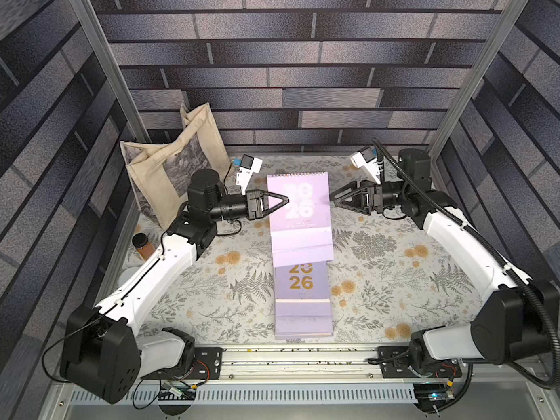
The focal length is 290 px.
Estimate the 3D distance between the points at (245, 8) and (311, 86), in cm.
33.2
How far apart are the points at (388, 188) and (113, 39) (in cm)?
90.9
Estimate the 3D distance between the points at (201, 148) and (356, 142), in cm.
64.2
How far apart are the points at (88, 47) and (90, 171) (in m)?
0.369
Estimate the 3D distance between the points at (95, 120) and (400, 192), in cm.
90.0
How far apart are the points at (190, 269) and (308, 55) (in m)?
0.784
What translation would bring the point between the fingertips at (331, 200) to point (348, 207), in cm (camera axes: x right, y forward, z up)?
2.9, -3.5, -1.5
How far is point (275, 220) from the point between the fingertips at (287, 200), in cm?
5.5
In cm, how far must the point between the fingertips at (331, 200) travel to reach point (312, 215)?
6.0
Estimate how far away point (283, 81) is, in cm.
102.5
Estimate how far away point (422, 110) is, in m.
1.121
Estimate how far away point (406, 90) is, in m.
1.055
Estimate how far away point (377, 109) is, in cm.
111.8
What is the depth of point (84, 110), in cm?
84.2
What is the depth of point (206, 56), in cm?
95.2
